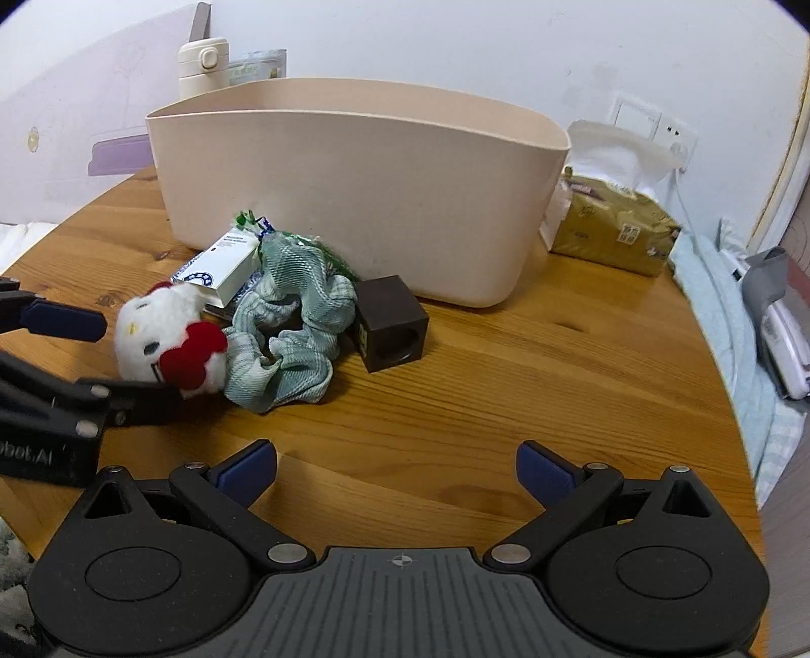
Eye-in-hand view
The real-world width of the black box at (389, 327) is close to 0.039 metres.
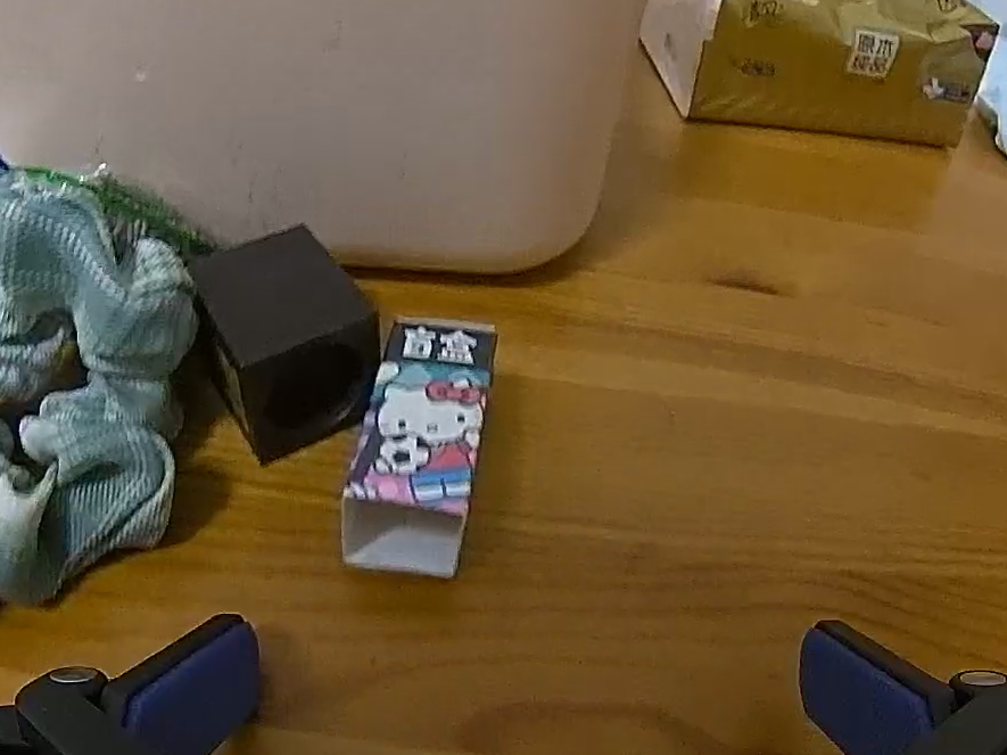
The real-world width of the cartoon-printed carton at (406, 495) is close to 0.023 metres.
